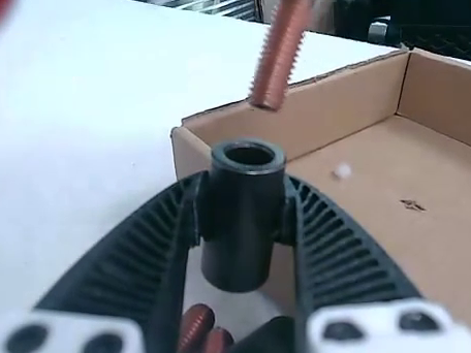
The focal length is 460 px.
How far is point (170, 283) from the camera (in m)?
0.090
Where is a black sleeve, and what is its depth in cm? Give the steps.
Location: (239, 249)
Edge pixels: (235, 292), (245, 139)
Size in the image = √((245 - 235)² + (292 - 139)²) = 153 px
True size ≈ 4.0 cm
Distance from the camera = focal length · true size / size in the image = 460 · 4.0 / 153 = 12.0 cm
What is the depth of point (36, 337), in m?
0.071
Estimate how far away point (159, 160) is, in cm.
23.7
